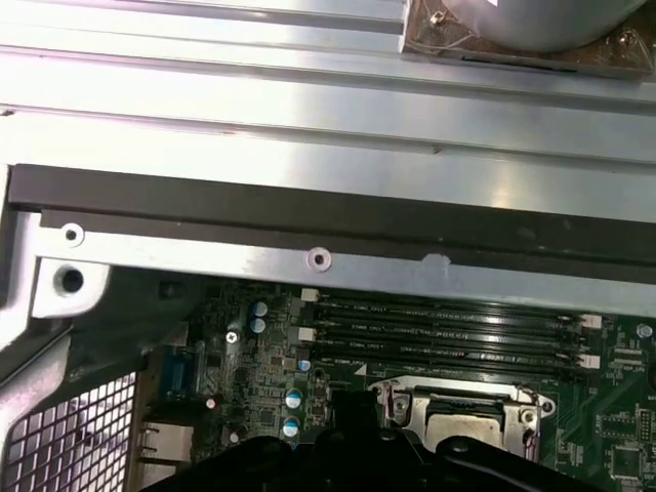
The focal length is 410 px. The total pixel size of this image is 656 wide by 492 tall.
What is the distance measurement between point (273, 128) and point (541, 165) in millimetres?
172

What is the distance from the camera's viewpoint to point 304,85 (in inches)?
10.28

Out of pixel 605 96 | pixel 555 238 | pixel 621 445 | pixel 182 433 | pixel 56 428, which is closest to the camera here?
pixel 555 238

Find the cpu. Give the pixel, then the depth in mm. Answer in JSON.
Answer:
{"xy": [461, 418], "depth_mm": 214}

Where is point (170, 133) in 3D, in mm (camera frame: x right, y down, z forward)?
(-98, -74, 256)

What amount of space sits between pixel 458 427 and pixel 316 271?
6.93 inches

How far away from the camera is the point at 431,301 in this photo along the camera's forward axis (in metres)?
0.22

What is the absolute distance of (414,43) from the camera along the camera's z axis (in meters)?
0.26

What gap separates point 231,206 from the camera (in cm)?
8.1

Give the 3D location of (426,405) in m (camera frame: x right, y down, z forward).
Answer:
(0.054, 0.082, 0.215)

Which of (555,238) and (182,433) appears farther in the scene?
(182,433)

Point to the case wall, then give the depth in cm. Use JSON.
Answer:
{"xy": [308, 215], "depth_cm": 8.1}

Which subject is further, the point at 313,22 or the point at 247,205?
the point at 313,22

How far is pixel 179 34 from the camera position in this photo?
0.26 metres

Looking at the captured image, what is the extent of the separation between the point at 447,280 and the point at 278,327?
15.9 centimetres

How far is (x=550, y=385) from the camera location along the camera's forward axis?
223mm

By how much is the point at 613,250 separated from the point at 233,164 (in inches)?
8.51

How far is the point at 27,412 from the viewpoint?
0.09 meters

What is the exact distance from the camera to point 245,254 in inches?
3.18
